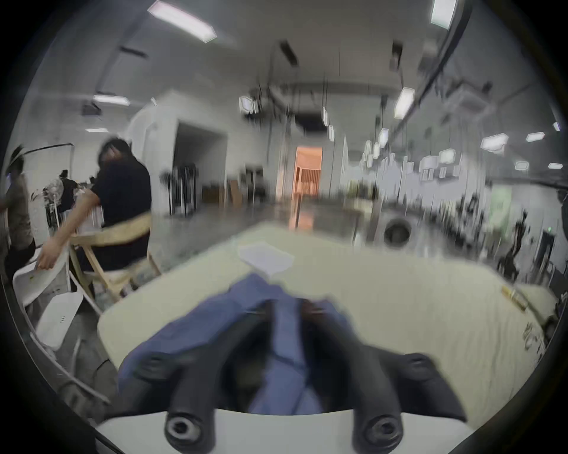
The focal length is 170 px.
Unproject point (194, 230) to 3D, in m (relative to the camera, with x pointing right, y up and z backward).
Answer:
(-1.397, -0.056, -2.376)

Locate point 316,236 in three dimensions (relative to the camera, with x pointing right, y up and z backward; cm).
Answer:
(19.6, -5.9, -102.6)

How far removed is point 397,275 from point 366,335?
0.423m

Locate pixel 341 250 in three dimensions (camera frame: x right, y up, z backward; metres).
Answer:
(0.303, -0.124, -0.859)

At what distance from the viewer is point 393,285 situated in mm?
556

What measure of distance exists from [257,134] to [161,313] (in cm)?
694.9

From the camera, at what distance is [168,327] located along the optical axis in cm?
27.7

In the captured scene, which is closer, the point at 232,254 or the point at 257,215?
the point at 232,254

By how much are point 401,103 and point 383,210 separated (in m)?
3.571

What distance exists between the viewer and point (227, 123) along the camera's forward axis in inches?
179.19

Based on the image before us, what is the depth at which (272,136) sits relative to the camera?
610.7cm

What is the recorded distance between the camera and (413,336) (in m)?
0.310

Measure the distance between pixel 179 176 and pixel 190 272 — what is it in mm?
3195

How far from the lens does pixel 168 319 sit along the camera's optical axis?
0.307m

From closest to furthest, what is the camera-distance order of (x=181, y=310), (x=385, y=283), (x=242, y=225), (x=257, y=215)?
(x=181, y=310), (x=385, y=283), (x=242, y=225), (x=257, y=215)

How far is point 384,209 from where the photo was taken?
174.5 cm

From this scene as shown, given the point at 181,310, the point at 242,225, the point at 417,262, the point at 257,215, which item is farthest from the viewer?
the point at 257,215

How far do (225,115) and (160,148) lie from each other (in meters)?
2.516

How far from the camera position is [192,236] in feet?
7.138

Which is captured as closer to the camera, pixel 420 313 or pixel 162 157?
pixel 420 313

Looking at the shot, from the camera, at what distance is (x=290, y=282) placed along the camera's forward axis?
544 mm

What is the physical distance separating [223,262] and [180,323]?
31.9cm
